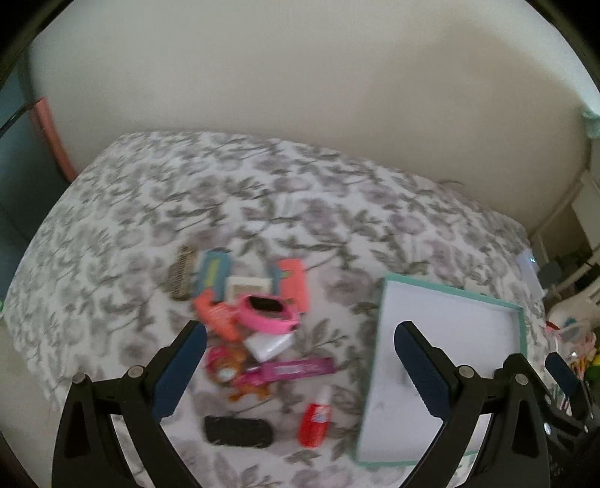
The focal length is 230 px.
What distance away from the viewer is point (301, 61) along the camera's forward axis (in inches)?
13.08

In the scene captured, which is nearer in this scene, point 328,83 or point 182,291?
point 182,291

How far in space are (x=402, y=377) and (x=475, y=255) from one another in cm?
26.8

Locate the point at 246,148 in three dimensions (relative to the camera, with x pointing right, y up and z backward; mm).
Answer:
(-110, 231, -443)

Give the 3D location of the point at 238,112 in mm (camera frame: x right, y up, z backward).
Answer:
(-143, 343, -453)

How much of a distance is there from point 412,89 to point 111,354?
2.180 feet

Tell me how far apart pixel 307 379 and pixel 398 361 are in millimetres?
111

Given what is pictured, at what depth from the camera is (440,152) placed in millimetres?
397

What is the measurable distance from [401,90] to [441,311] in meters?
0.40

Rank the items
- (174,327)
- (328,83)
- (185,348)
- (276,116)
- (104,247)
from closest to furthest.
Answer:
(185,348) < (174,327) < (104,247) < (328,83) < (276,116)

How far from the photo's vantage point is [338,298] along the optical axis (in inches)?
11.18

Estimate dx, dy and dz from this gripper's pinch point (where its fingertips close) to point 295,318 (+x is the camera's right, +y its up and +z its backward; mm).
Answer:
(-3, -24, -90)

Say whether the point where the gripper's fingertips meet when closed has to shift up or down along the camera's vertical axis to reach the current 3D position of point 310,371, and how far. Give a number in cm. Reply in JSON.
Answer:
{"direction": "down", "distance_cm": 8.4}

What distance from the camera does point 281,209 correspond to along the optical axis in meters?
0.35

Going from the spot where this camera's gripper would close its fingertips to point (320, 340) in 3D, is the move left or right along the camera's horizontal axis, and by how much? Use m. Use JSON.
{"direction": "right", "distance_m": 0.025}

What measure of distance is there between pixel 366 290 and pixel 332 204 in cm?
15.4

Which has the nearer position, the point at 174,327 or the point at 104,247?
the point at 174,327

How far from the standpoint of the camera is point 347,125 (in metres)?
0.42

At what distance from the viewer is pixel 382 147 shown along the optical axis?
438mm

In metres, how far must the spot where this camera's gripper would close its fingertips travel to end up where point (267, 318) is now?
0.09

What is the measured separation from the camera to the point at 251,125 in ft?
1.56

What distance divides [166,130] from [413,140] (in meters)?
0.64

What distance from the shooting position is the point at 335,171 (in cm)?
41.3

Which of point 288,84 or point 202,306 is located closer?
point 202,306

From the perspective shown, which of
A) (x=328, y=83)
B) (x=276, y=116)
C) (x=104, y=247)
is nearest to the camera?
(x=104, y=247)

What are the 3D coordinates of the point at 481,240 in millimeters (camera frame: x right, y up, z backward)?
(362, 36, -352)

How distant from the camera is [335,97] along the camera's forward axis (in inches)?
15.02
